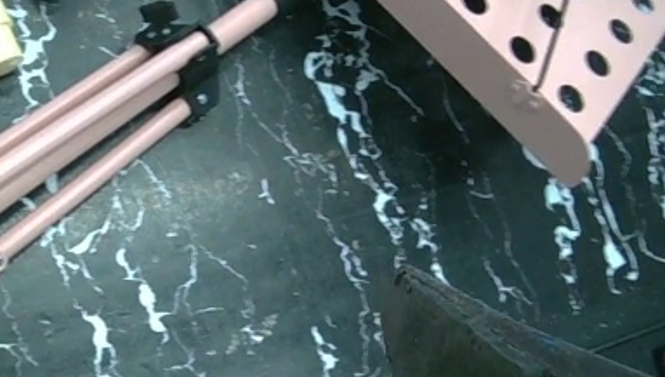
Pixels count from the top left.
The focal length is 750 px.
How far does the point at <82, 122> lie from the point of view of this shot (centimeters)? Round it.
38 centimeters
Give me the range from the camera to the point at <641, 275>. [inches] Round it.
24 inches
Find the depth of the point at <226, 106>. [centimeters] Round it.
47 centimeters
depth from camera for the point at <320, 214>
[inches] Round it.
19 inches
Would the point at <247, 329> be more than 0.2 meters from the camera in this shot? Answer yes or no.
Yes
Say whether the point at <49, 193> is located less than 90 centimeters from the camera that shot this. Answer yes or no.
Yes
